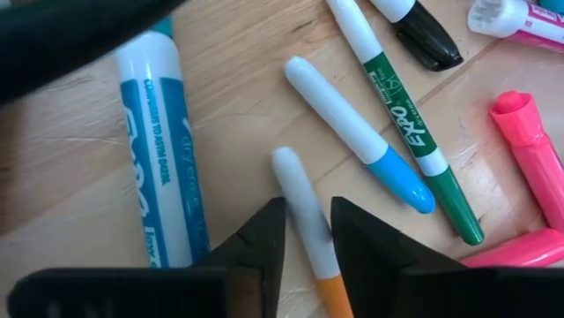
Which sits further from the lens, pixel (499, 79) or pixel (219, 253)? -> pixel (499, 79)
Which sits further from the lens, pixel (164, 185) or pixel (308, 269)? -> pixel (308, 269)
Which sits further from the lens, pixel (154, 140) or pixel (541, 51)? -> pixel (541, 51)
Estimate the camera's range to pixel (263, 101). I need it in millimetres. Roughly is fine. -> ~111mm
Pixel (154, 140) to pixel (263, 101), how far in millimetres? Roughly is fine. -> ~45mm
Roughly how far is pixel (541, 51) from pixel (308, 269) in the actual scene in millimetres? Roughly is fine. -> ~196mm
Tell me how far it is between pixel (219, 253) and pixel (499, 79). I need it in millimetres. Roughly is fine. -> ~182mm
